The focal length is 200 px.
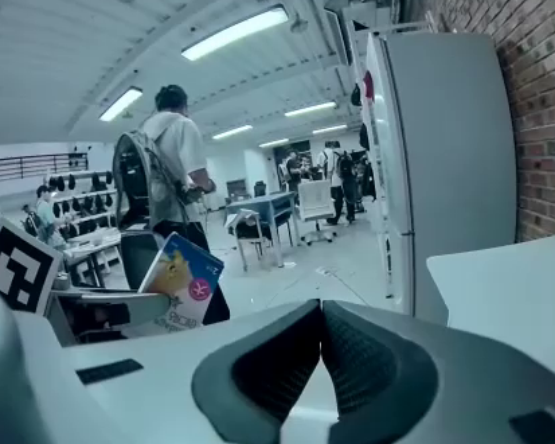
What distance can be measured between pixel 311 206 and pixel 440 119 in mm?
2397

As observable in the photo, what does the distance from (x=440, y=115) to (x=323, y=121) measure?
4213mm

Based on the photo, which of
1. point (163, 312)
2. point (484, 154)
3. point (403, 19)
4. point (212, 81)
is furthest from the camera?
point (212, 81)

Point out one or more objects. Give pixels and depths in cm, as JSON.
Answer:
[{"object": "box", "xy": [184, 281], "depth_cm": 25.7}]

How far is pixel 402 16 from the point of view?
1413 millimetres

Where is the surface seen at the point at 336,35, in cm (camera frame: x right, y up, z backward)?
(70.7, 254.5, -201.8)

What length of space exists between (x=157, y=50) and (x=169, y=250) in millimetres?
3429

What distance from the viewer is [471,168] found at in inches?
23.02

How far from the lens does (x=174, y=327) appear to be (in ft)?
0.804

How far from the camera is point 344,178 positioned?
3.735 metres

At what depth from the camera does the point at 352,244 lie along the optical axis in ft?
9.079

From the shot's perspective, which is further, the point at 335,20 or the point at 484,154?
the point at 335,20

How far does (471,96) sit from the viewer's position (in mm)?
504

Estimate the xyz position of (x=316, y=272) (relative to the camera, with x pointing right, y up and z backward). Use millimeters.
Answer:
(423, -570, -2224)

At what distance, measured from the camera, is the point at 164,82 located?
121.17 inches

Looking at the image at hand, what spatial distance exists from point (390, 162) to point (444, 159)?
24.5 cm

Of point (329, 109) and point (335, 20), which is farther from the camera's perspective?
point (329, 109)

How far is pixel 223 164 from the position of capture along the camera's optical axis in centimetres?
482.4
